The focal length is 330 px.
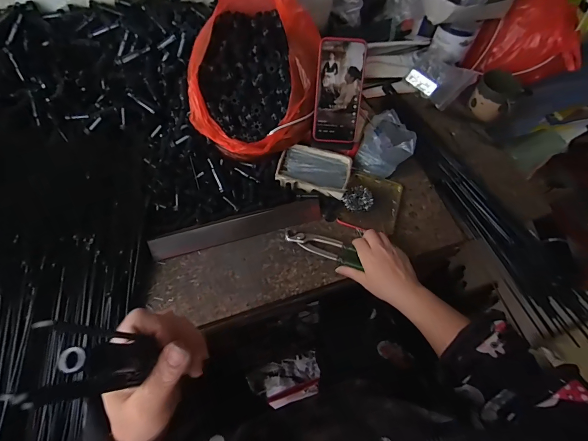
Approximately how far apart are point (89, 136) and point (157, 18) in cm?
27.5

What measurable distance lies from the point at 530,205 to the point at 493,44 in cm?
43.2

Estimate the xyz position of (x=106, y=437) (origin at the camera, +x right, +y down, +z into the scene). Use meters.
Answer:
(-0.143, 0.165, 0.248)

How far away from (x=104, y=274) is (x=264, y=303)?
238 mm

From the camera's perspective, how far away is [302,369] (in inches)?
44.60

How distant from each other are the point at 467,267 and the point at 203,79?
46.56 inches

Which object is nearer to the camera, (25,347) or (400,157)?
(25,347)

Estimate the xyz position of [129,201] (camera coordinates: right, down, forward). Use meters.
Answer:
(-0.266, -0.030, 0.526)

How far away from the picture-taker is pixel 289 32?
544 millimetres

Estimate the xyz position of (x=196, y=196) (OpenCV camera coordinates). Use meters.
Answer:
(-0.166, -0.042, 0.557)

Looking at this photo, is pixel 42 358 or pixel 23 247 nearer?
pixel 42 358

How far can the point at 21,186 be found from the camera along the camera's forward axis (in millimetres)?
504

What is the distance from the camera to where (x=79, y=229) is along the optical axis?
494mm

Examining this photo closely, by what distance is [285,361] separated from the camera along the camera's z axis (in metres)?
1.141

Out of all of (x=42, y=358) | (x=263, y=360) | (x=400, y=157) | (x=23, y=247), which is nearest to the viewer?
(x=42, y=358)

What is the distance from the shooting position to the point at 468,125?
0.708 metres

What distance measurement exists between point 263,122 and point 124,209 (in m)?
0.270

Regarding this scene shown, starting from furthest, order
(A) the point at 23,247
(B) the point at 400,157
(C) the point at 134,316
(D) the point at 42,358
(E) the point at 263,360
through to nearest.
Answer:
(E) the point at 263,360
(B) the point at 400,157
(A) the point at 23,247
(D) the point at 42,358
(C) the point at 134,316

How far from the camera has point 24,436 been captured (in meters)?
0.381

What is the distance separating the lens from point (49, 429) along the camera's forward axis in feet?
1.290

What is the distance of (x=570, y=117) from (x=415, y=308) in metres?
1.047

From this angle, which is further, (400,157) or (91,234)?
(400,157)

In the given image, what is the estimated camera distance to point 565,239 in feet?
4.448
